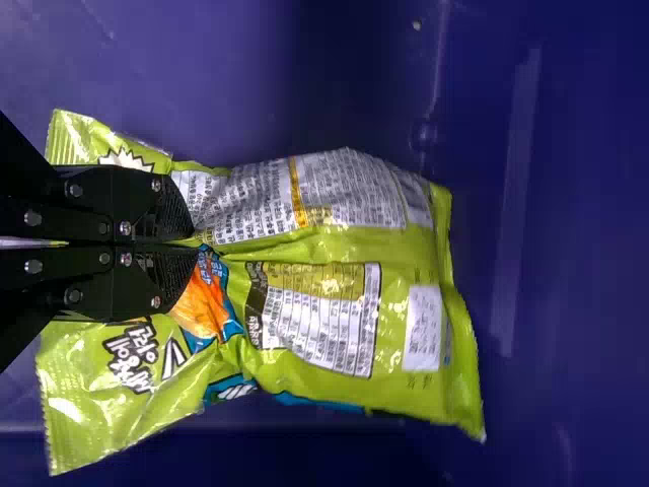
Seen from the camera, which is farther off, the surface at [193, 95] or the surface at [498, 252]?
the surface at [193, 95]
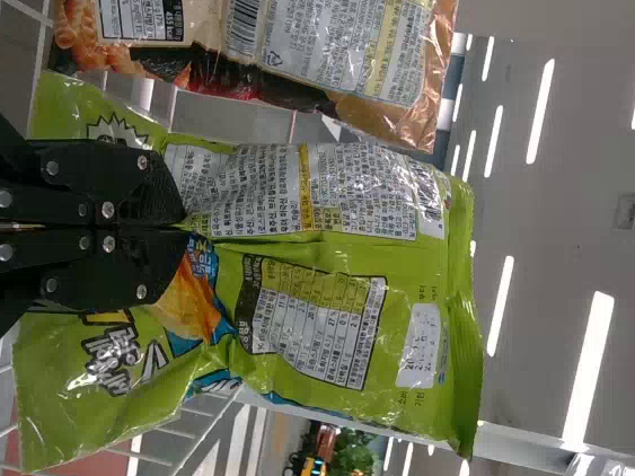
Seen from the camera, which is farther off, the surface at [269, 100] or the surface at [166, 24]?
the surface at [269, 100]
